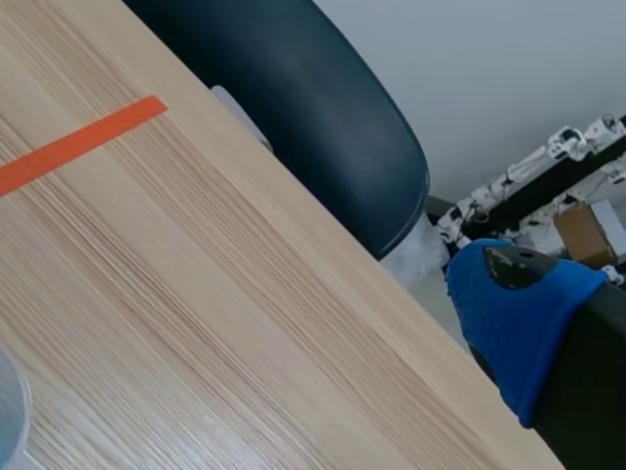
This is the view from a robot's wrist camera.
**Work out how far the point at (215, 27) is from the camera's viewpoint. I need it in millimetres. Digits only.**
620

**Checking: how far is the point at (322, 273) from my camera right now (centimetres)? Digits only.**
53.6

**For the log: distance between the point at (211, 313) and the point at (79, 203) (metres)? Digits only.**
0.129

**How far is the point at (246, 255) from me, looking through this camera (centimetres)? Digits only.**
49.3

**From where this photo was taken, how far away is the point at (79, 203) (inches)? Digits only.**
16.6

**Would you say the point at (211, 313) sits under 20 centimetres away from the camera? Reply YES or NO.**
NO.

